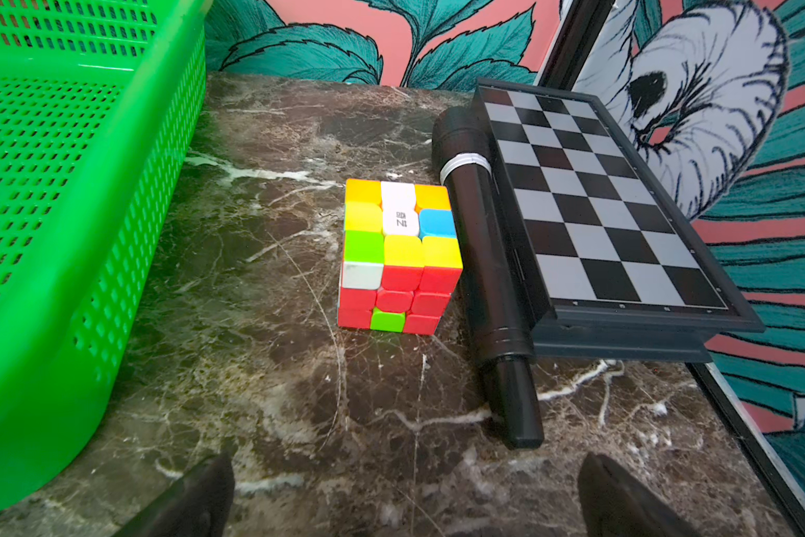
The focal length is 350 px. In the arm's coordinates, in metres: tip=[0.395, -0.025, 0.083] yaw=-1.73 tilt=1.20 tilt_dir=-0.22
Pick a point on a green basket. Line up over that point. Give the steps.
Green basket: pixel (59, 70)
Where the gripper would land: (380, 520)
Gap right in the picture ≈ -0.279 m
Gap up in the picture ≈ 0.275 m
Picture right, in the arm's axes = (cos(yaw), sin(yaw)) = (cos(-1.73), sin(-1.73)) = (-0.159, -0.987)
Picture up, in the arm's axes = (-sin(yaw), cos(yaw)) = (0.987, -0.159)
Move = gap right × picture right + gap up × picture up = -0.279 × (-0.159, -0.987) + 0.275 × (0.987, -0.159) = (0.316, 0.232) m
New position = tip + move = (0.395, -0.025) + (0.316, 0.232) = (0.711, 0.207) m
Length of the move = √(0.316² + 0.232²) = 0.392 m
Lined up before the move (within 0.02 m)? 0.392 ≥ 0.02, so no
